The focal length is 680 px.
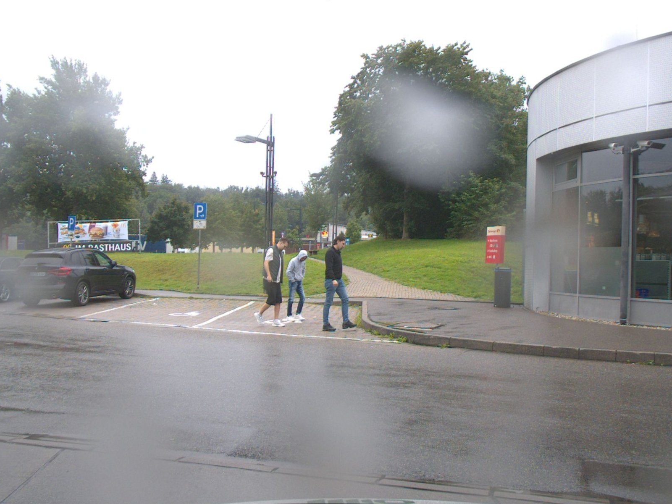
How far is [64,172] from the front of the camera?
52.5 m

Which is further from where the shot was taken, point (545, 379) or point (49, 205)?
point (49, 205)

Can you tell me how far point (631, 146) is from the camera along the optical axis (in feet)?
45.7

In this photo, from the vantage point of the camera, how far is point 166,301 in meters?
21.4

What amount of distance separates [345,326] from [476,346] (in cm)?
358

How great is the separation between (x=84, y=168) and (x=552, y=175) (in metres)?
44.2

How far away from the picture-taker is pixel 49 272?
19.2 meters

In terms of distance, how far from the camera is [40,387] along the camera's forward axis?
7.59 m

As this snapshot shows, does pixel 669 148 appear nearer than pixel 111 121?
Yes

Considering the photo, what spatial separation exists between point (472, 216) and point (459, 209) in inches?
46.0

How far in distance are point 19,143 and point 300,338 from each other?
47.3m

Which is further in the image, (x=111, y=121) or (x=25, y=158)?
(x=111, y=121)

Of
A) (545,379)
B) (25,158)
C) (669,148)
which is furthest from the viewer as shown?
(25,158)

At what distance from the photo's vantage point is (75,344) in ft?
37.6

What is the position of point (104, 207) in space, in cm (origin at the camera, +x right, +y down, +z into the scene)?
(-2118, -386, 6168)

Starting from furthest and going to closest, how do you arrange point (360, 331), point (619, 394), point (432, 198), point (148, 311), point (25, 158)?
point (25, 158)
point (432, 198)
point (148, 311)
point (360, 331)
point (619, 394)

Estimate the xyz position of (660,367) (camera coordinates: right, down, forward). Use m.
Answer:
(4.45, 1.51, 9.38)

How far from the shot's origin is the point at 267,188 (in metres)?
23.2

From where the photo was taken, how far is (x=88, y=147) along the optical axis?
50118 mm

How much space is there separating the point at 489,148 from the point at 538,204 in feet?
83.7

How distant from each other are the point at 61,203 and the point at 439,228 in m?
34.9

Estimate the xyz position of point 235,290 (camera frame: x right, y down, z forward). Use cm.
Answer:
(-362, 134, 2449)

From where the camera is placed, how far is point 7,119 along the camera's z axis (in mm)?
53166
